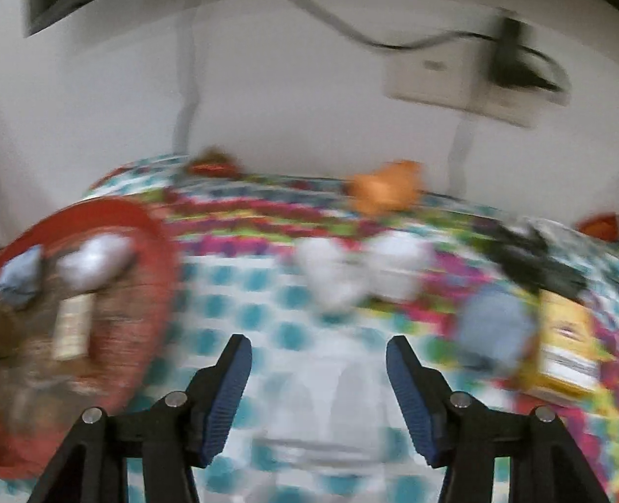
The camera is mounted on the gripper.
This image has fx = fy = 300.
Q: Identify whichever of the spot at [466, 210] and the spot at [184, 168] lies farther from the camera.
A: The spot at [184, 168]
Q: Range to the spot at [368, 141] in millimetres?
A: Roughly 334 mm
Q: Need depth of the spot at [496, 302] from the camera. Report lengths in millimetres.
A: Roughly 178 mm
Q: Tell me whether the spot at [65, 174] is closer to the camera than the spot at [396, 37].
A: No
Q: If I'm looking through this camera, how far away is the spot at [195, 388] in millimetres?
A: Roughly 80 mm
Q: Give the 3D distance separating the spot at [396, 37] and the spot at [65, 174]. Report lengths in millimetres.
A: Roughly 702 mm
